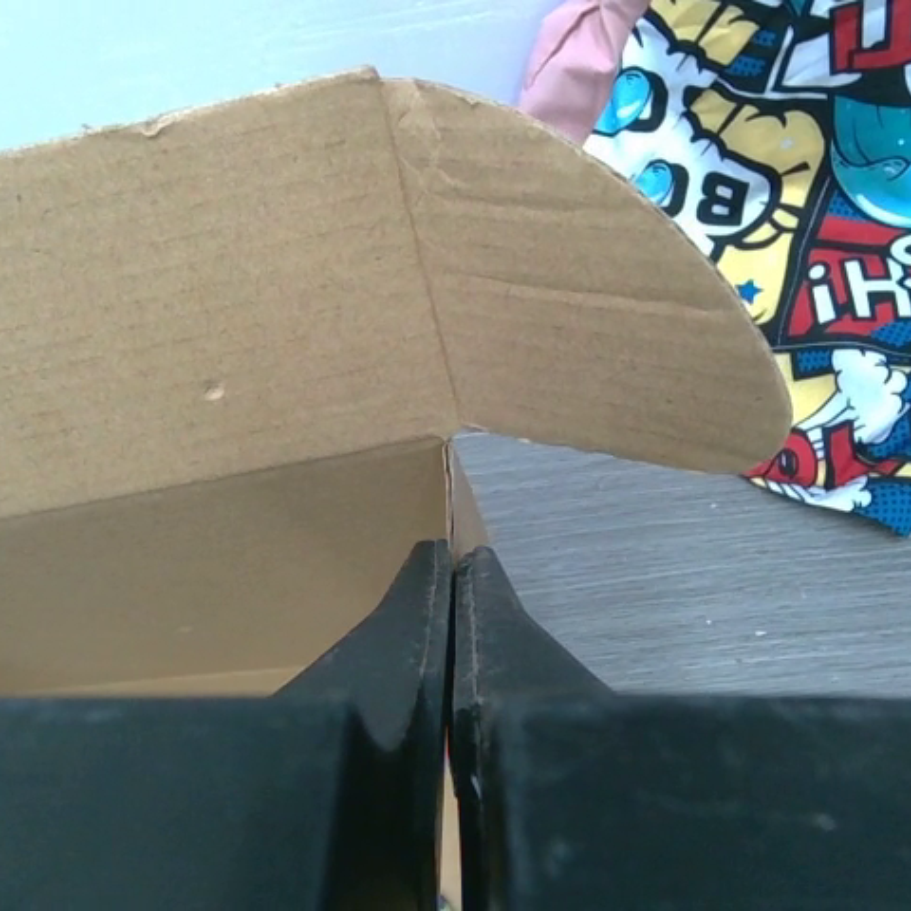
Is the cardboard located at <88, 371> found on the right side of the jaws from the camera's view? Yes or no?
no
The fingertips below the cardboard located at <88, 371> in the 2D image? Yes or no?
yes
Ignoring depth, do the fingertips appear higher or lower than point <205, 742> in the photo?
higher
